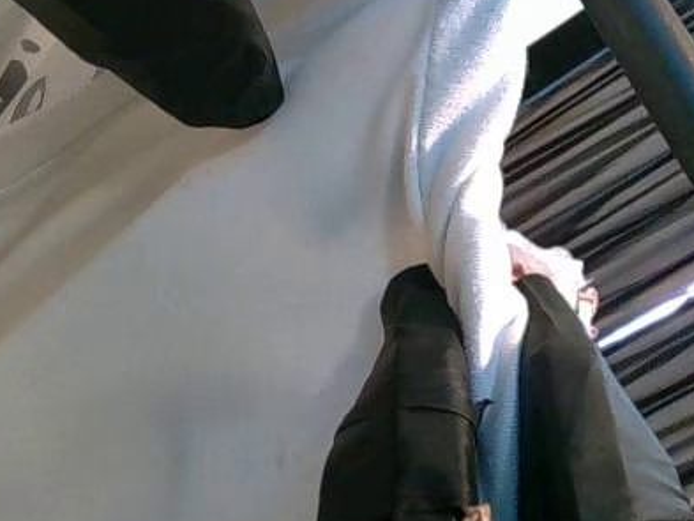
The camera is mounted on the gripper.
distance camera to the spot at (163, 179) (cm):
13.2
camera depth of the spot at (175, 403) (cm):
12.7
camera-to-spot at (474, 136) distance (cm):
9.7
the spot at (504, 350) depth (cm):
8.1
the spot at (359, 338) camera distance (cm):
10.4
